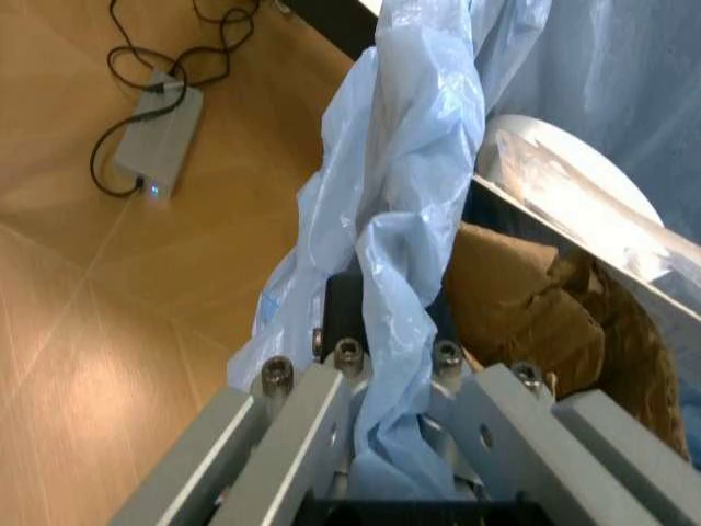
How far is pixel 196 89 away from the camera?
1.060m

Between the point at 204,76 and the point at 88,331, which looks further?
the point at 204,76

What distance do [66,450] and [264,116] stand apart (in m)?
0.816

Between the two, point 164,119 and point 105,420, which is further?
point 164,119

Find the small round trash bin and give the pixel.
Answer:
(575, 175)

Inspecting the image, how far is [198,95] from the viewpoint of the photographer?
3.334 ft

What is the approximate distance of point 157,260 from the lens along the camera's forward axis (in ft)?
2.856

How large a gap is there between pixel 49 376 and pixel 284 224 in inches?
23.28

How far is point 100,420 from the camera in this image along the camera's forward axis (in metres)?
0.728

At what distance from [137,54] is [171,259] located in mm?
483

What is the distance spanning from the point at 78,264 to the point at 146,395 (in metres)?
0.271

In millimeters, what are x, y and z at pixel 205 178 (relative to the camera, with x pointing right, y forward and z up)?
(-398, 988, 180)

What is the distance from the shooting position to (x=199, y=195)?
96.5 centimetres

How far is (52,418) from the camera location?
0.697 meters

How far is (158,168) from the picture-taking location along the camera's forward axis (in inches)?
35.57

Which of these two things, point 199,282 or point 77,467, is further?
point 199,282

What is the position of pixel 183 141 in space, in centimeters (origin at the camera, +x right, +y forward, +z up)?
(-44.5, 95.7, 24.7)

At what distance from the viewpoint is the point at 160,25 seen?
3.512ft
